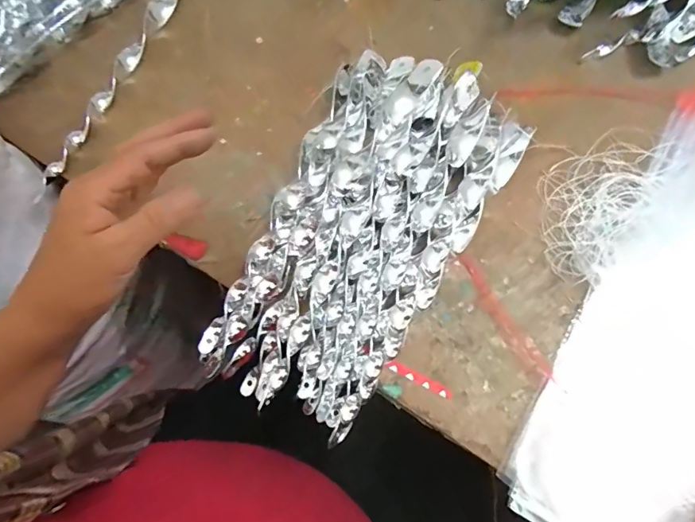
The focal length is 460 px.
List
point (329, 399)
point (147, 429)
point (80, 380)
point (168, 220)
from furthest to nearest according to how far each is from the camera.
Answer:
point (80, 380)
point (147, 429)
point (329, 399)
point (168, 220)

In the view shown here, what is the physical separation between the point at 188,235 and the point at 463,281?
22.9 cm

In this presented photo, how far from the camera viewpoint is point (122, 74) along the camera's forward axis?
18.74 inches

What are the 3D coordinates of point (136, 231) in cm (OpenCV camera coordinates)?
(-12.1, -1.7, 26.3)

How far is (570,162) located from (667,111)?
108mm

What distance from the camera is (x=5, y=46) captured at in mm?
426

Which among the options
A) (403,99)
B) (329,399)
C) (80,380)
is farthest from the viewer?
(80,380)

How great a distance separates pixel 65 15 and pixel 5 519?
474 mm

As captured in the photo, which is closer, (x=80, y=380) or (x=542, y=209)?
(x=542, y=209)

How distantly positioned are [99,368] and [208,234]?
347 millimetres

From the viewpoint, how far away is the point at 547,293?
0.34 meters

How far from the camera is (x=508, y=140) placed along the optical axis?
15.03 inches

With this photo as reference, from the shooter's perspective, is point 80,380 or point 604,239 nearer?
point 604,239

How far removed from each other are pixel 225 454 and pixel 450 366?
0.645 feet

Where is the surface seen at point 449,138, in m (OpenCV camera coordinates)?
(0.084, -0.101, 0.373)

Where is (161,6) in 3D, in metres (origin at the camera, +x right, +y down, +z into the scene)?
(-0.208, -0.284, 0.507)

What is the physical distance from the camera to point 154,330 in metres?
0.71

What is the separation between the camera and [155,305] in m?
0.67

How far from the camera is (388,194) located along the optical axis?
1.167 feet

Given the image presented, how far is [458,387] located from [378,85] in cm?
26.8

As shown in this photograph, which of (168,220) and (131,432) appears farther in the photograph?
(131,432)

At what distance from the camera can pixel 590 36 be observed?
1.467ft

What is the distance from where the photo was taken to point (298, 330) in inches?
12.54
